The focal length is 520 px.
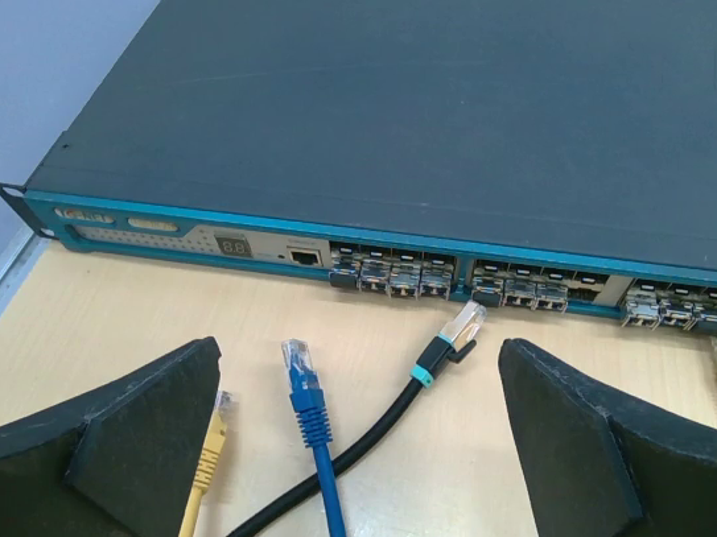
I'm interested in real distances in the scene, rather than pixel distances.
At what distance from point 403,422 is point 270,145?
145 millimetres

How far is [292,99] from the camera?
0.27 metres

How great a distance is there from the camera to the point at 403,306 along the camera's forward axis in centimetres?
24.7

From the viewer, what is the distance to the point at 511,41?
0.955 ft

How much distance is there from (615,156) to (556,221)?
0.05 m

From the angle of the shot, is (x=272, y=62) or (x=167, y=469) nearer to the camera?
(x=167, y=469)

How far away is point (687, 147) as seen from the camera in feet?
0.78

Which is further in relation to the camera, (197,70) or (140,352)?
(197,70)

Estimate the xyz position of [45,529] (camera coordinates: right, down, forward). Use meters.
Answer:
(-0.045, 0.038, 0.074)

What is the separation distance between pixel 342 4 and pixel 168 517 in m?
0.30

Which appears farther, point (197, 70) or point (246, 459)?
point (197, 70)

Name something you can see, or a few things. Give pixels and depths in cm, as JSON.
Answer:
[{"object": "table", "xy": [86, 312], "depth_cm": 25.9}]

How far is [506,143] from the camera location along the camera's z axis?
0.808ft

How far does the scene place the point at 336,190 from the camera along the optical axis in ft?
0.78

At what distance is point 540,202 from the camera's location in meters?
0.23

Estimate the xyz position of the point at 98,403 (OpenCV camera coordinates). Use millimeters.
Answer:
(-49, 25, 97)

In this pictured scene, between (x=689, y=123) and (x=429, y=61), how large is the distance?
0.14 meters

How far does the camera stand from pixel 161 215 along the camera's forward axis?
0.24 meters
